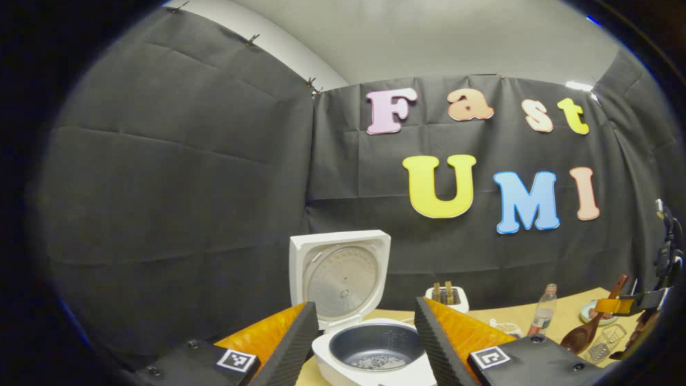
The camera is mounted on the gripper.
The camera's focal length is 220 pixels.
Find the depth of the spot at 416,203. 99.0 centimetres
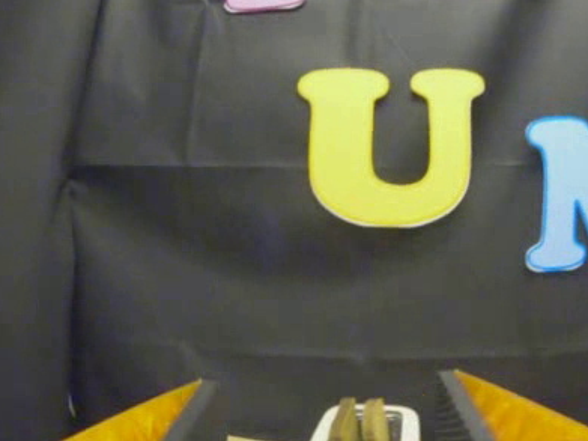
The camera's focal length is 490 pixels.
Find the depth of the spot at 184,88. 101.3 centimetres
